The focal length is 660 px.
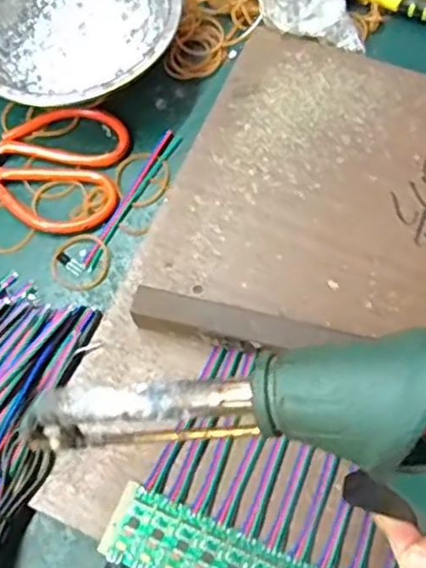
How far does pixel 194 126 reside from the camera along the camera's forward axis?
384 mm

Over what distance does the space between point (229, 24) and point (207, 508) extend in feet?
0.94

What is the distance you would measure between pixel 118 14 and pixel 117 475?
283 mm

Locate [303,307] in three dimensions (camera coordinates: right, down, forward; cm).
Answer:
(4.6, 1.1, 33.6)

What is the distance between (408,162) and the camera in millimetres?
362

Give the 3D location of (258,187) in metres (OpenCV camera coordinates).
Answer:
(0.025, -0.054, 0.362)

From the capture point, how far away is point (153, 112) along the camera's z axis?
0.40 metres

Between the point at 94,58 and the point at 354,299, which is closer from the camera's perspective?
the point at 354,299

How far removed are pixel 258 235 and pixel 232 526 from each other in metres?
0.14

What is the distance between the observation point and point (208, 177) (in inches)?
14.41

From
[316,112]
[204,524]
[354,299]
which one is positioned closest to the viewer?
[204,524]

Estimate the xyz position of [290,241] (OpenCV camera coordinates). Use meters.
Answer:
(0.041, -0.023, 0.349)

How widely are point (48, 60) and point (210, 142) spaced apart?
4.74 inches

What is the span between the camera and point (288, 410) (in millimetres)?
201

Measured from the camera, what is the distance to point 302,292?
13.31 inches

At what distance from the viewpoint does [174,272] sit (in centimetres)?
34.6

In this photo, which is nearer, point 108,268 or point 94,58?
point 108,268

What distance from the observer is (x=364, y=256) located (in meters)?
0.34

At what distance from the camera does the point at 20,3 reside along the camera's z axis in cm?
40.7

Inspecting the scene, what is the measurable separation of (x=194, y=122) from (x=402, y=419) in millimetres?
249

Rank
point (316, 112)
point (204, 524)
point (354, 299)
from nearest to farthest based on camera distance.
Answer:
point (204, 524)
point (354, 299)
point (316, 112)

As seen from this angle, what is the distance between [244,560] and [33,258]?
0.618 feet
